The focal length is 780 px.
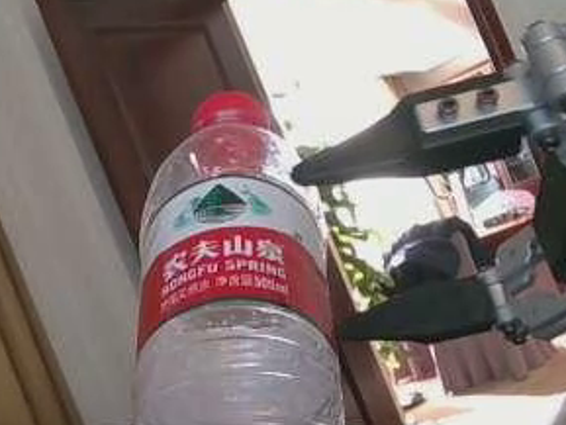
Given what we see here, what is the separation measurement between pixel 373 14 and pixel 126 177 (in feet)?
3.369

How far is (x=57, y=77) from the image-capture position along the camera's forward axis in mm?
2303

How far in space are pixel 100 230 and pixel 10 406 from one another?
2.912 ft

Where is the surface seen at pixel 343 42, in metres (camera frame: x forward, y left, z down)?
(2.712, -0.198, -0.575)

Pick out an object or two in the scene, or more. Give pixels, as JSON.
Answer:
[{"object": "bottle", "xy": [237, 357]}]

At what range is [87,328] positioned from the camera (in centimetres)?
234.1

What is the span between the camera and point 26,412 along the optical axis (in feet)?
8.891

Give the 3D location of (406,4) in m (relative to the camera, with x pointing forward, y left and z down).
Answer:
(2.595, -0.388, -0.663)

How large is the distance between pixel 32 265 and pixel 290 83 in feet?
3.665

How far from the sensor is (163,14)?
8.454 feet

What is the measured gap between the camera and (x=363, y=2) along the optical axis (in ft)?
8.725

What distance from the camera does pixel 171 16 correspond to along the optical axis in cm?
261.4

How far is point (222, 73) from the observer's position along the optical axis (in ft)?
8.967

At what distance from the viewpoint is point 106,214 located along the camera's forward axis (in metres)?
2.251
